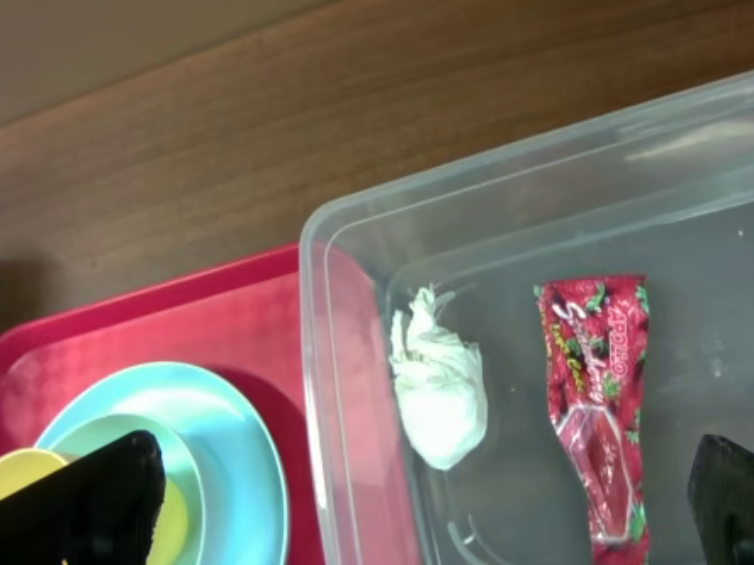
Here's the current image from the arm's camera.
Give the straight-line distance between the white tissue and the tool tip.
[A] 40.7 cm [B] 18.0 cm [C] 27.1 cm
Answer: B
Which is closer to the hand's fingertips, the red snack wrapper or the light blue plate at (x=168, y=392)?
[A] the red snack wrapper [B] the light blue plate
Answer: A
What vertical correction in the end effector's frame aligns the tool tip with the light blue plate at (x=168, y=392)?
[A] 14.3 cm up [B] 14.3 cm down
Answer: B
